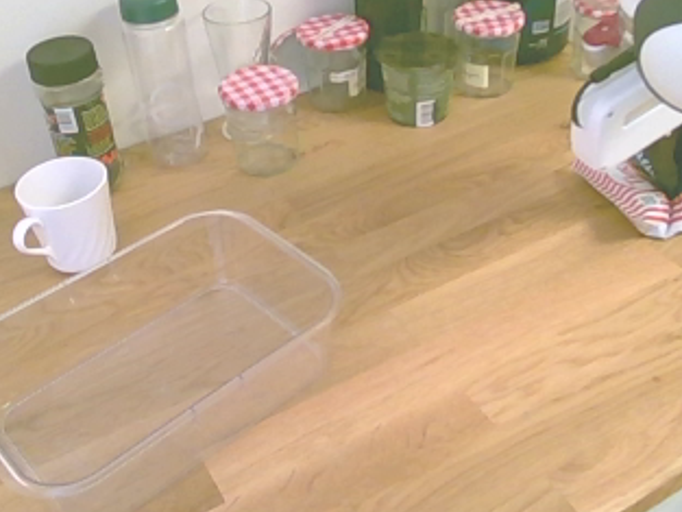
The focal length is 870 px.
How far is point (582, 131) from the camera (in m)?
0.696
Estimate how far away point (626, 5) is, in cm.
65.0
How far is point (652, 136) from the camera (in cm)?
71.6
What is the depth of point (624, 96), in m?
0.670
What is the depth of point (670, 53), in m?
0.518
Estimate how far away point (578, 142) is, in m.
0.710
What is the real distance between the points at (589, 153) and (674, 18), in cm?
20.5
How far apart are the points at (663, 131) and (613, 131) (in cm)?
6.1
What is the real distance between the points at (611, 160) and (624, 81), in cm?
6.8
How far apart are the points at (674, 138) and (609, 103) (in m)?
0.115
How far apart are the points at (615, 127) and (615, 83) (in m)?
0.035
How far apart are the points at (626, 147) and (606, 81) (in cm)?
6.6
